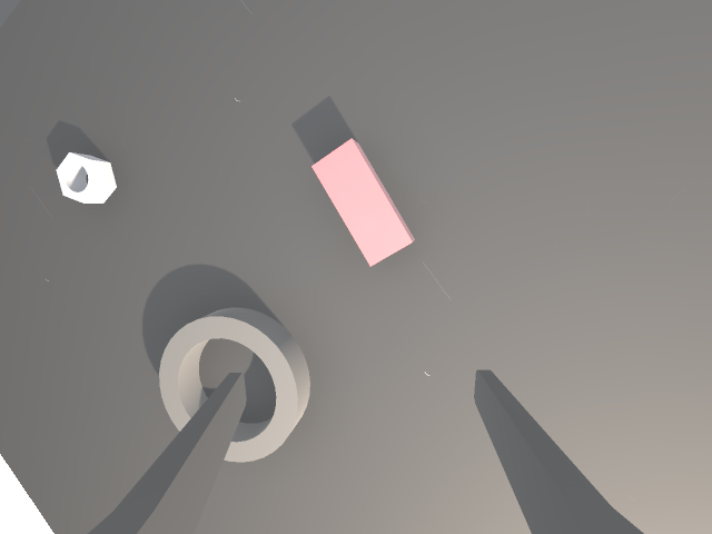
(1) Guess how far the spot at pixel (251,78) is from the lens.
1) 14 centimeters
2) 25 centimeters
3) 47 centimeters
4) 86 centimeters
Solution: 2) 25 centimeters
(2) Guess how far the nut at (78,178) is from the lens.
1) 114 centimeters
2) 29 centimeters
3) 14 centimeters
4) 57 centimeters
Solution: 2) 29 centimeters
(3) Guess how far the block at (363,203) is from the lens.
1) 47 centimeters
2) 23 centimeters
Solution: 2) 23 centimeters
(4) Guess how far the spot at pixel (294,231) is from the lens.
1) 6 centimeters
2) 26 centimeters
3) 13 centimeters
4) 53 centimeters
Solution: 2) 26 centimeters
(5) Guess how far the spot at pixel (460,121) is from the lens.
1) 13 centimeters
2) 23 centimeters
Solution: 2) 23 centimeters
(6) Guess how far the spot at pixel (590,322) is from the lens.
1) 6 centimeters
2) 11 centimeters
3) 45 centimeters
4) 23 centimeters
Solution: 4) 23 centimeters
